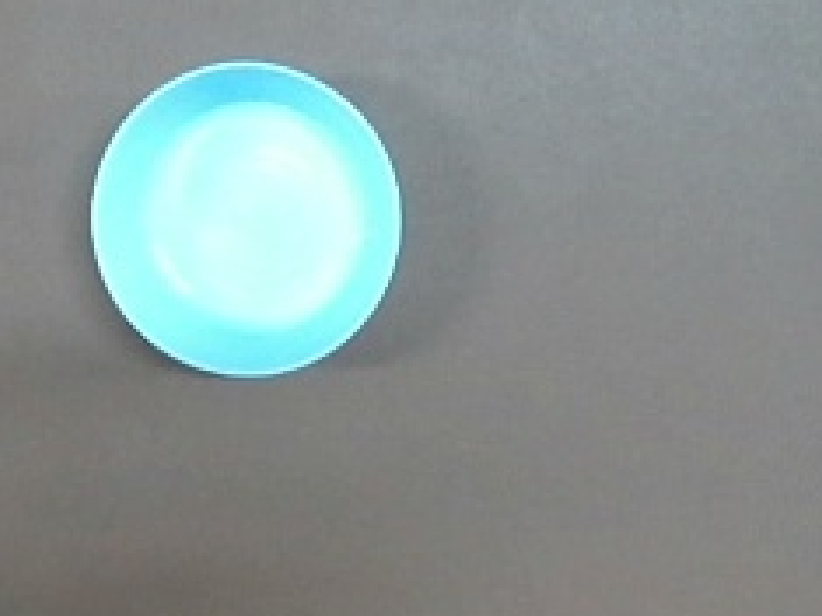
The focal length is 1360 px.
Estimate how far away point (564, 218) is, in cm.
55.5
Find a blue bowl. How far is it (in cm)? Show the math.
Pixel: (243, 197)
Endpoints: (246, 64), (246, 376)
Size in the image = 376 - 64 = 312 px
Actual size ~ 12.4 cm
Distance from the camera = focal length * actual size / size in the image = 1360 * 12.4 / 312 = 54.1 cm
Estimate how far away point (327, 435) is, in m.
0.584
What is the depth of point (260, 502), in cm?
59.3
